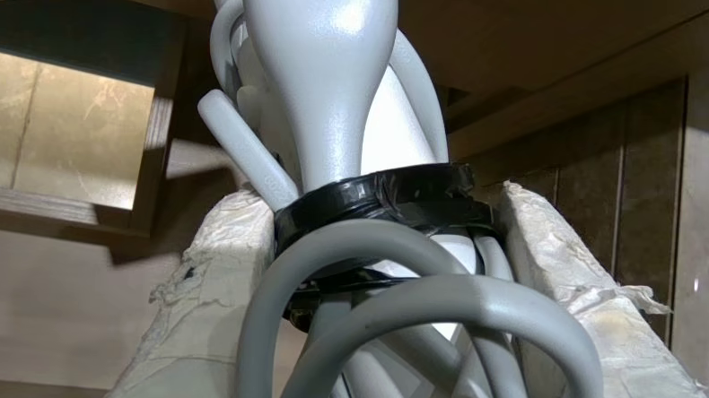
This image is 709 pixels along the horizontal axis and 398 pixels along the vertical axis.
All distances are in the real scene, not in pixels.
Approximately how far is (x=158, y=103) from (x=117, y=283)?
20.0 cm

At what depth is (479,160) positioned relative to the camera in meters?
0.70

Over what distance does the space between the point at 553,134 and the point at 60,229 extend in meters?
0.50

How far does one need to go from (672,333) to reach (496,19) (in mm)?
267

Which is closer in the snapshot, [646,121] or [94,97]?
[646,121]

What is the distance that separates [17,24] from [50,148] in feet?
0.47

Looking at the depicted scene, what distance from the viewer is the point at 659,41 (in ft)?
1.36

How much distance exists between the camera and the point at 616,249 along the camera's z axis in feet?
1.64

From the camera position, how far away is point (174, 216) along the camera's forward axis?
63.0cm

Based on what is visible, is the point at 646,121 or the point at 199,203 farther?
the point at 199,203

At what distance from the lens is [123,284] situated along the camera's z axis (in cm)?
60.0

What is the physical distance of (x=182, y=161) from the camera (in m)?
0.64

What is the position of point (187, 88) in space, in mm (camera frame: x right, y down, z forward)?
(-171, -113, 596)

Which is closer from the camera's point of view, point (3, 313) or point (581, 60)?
point (581, 60)

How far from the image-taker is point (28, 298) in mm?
566

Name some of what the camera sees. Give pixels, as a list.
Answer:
- white hair dryer [328,73]

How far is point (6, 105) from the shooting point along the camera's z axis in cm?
60.5

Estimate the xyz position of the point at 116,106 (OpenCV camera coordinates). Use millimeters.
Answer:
(-264, -103, 642)
